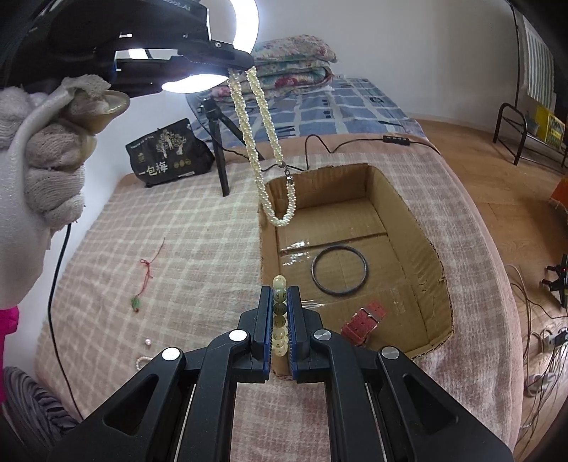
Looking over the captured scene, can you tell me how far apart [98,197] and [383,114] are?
1.017 m

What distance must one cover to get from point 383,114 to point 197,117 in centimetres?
94.4

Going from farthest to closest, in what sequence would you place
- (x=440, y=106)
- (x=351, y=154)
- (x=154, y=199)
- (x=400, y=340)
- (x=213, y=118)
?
1. (x=440, y=106)
2. (x=154, y=199)
3. (x=351, y=154)
4. (x=213, y=118)
5. (x=400, y=340)

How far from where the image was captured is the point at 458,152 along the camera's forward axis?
0.915 meters

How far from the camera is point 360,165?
0.295 metres

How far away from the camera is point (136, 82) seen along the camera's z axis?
0.108m

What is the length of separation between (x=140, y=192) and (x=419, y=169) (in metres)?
0.712

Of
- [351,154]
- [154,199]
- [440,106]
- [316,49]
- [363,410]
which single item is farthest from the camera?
[440,106]

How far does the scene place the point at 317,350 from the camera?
0.229 ft

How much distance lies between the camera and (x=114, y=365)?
8.71 inches

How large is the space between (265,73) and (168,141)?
729mm

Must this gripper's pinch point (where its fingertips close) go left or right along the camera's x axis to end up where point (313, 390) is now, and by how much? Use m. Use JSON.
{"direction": "right", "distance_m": 0.033}

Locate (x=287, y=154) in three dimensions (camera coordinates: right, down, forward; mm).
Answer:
(17, -187, 478)

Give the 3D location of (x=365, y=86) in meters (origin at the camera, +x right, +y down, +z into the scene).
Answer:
(0.479, -0.835, 0.941)

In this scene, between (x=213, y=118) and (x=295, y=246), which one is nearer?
(x=295, y=246)

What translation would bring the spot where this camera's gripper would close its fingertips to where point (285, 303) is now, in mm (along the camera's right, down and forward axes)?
(2, -1, -17)

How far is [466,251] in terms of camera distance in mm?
223

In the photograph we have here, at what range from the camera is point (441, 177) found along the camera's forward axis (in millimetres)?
328

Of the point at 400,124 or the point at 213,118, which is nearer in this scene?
the point at 213,118

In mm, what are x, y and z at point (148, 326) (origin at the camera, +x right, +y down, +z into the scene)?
(-193, 133, 260)

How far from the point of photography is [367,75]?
1.118 meters

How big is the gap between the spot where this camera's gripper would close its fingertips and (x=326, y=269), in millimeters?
147

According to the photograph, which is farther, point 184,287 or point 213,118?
point 213,118

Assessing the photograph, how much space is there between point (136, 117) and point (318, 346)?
0.976 meters

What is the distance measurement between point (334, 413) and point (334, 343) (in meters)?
0.029

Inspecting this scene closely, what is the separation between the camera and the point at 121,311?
0.285 m

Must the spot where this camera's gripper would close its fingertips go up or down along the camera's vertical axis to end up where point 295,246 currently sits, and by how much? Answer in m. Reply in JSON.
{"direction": "up", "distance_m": 0.023}
